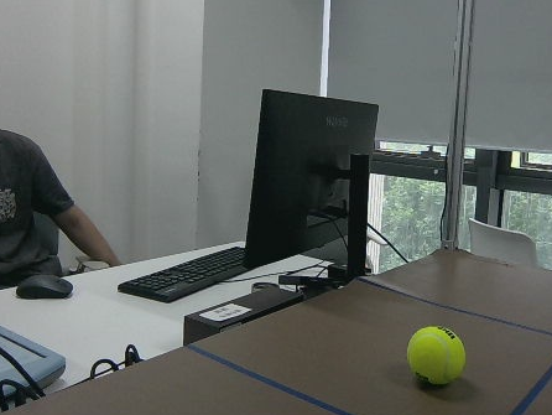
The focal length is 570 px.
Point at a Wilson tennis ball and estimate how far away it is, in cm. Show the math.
Pixel: (437, 354)
Edges: (407, 355), (464, 355)
Size in pixels = 464 − 407 = 57 px
Real size ≈ 6.6 cm
Depth = focal length × real size / size in pixels = 570 × 6.6 / 57 = 66.0 cm
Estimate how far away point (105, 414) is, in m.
0.577
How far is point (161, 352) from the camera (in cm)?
95.0
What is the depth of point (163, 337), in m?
1.009
